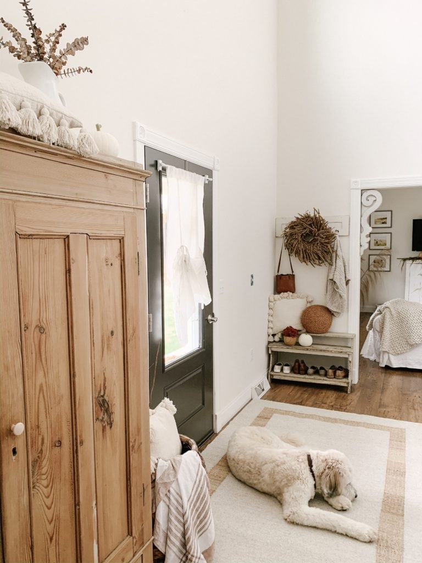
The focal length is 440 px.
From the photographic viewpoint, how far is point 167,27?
2641mm

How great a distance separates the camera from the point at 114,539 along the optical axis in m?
1.50

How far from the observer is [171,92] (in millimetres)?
2697

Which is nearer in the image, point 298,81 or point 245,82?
point 245,82

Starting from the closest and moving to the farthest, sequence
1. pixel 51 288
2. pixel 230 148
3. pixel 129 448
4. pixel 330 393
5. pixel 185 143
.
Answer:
pixel 51 288
pixel 129 448
pixel 185 143
pixel 230 148
pixel 330 393

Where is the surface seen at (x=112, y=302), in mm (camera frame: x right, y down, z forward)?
(-325, 70, 1450)

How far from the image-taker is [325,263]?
4.69 meters

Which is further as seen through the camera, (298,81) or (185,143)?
(298,81)

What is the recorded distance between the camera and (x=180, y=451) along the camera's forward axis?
225 centimetres

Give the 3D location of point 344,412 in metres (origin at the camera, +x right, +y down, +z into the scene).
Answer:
(1.17, 1.15, 3.86)

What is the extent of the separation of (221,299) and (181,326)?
2.65 feet

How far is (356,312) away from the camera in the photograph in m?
4.68

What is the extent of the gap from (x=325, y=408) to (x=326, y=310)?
109 centimetres

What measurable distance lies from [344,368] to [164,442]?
2.95 metres

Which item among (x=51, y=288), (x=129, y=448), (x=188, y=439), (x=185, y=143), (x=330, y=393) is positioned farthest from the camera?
(x=330, y=393)

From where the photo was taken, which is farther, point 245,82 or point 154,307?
point 245,82

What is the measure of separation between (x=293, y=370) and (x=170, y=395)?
227 cm

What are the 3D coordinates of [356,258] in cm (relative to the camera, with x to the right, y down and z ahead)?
(155, -25, 466)

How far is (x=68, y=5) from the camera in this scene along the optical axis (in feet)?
6.13

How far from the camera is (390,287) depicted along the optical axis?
8883 mm

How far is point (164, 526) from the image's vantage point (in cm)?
188

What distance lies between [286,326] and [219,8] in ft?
9.86

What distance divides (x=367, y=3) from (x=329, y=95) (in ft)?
3.07
